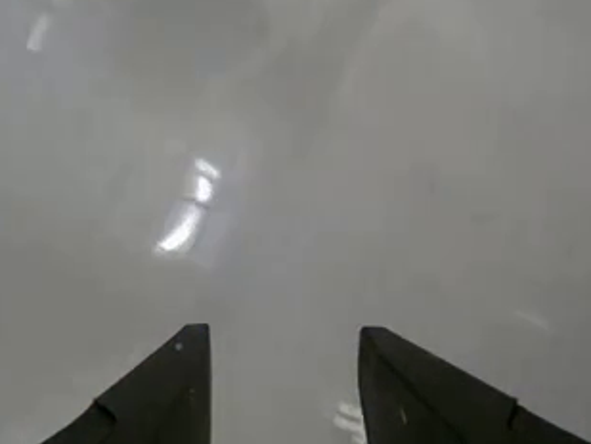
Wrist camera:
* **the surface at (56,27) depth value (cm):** 23.3
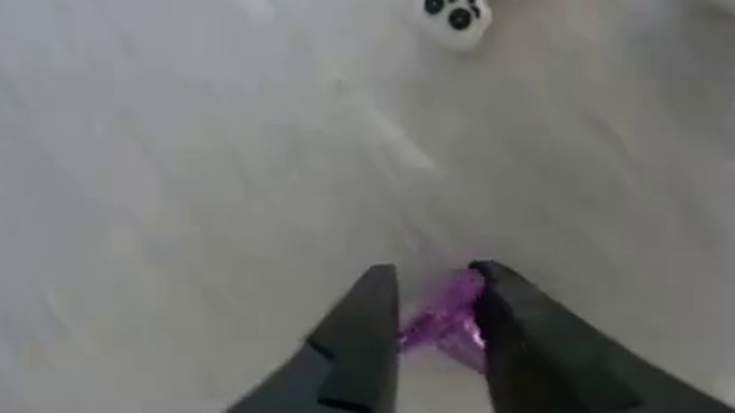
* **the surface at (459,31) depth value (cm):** 8.6
